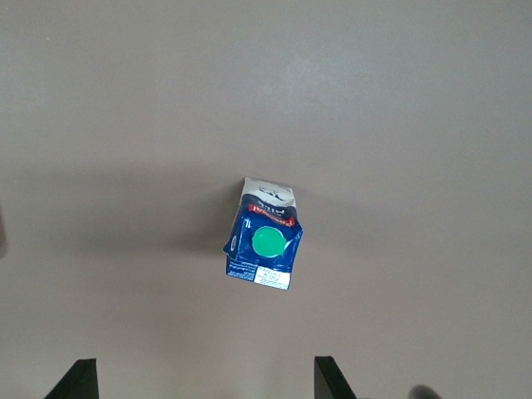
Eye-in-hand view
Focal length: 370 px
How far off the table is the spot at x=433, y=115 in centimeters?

0.0 cm

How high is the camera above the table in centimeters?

57.4 cm

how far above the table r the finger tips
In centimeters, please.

43.4 cm

